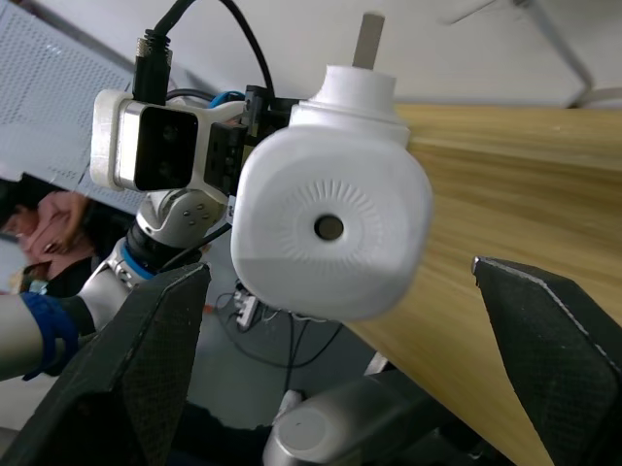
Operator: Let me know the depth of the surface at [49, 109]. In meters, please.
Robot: Looks like 1.071 m.
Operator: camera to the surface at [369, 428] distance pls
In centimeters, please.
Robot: The camera is 44.2 cm from the surface at [369, 428].
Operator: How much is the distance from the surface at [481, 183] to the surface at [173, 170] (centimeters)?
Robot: I get 32.3 cm.
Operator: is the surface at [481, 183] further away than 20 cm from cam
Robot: yes
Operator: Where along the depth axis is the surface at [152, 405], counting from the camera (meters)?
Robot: That's 0.066 m.
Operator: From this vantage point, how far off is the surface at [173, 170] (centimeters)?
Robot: Approximately 20.2 cm.
